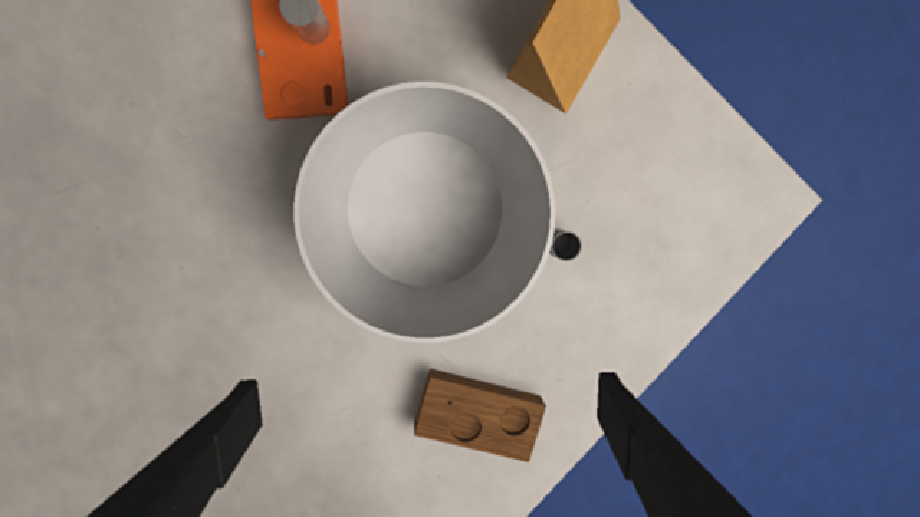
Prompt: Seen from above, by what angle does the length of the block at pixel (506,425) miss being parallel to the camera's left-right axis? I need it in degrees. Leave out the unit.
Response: 16

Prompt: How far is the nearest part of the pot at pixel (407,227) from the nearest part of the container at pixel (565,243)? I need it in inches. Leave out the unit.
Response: 1.4

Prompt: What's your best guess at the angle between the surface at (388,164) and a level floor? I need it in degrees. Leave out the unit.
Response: 0

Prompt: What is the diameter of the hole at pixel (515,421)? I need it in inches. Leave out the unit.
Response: 1.4

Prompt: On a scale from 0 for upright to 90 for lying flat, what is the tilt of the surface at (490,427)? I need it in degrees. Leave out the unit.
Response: 90

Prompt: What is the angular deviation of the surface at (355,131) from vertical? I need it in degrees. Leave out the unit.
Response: 11

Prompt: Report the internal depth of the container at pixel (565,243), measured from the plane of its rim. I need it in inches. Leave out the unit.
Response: 1.6

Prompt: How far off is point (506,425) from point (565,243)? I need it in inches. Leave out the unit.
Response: 8.8

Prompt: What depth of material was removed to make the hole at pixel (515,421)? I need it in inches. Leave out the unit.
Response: 0.4

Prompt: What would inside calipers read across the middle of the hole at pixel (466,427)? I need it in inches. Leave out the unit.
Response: 1.4

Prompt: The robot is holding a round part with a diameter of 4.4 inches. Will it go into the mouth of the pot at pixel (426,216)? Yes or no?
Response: yes

